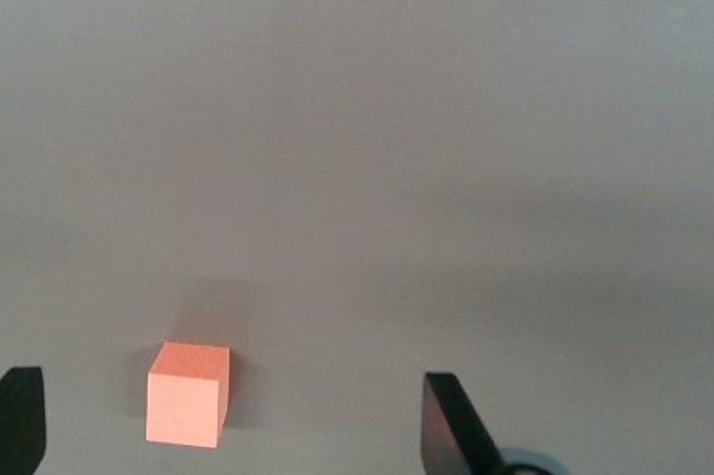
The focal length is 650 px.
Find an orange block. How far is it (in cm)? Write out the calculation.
Location: (190, 372)
Opposite edges: (183, 443), (192, 344)
Span in the image = sqrt((192 - 183)^2 + (443 - 344)^2) = 99 px
True span ≈ 8.2 cm
Depth = focal length * true span / span in the image = 650 * 8.2 / 99 = 53.8 cm
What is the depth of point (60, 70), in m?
0.547
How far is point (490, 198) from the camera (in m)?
0.543
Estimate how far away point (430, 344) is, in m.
0.572
